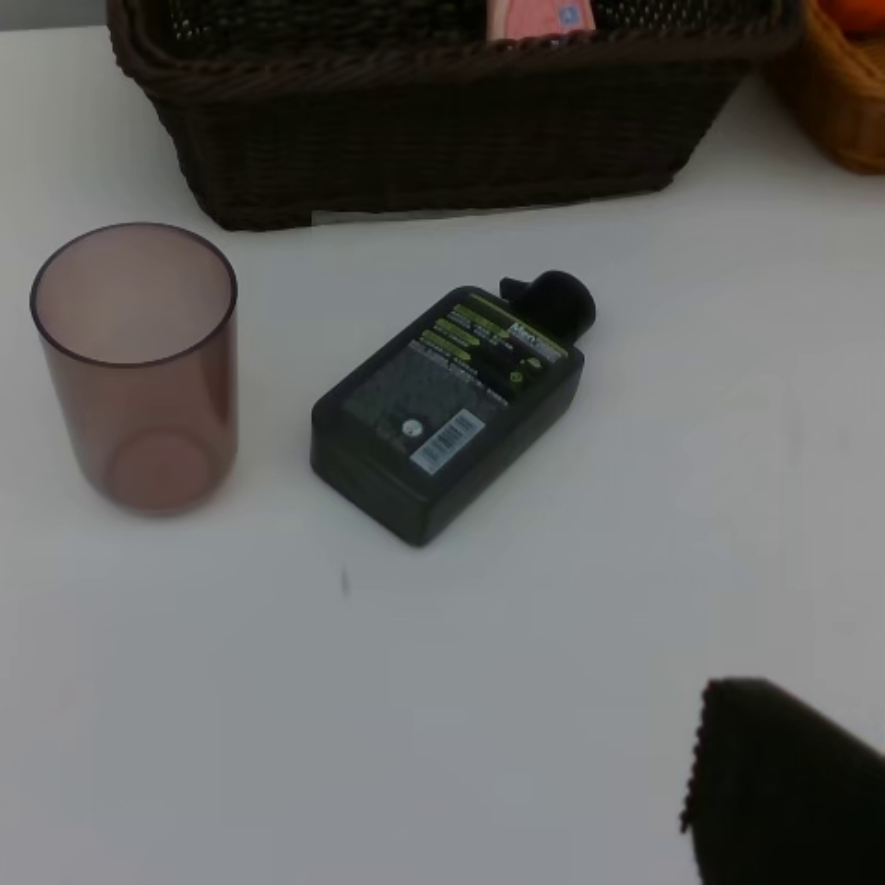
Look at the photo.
(1) Does the end effector have to travel left to line up with the flat dark-green bottle at (452, 406)? Reply YES or NO.
Solution: NO.
(2) Does the TCP fall short of the mauve cup at (137, 365) after 10 centimeters along its heading? Reply YES or NO.
Solution: YES.
(3) How far do I shift left or right to line up with the dark-brown basket at (445, 129)?
Solution: 6.2 centimeters right.
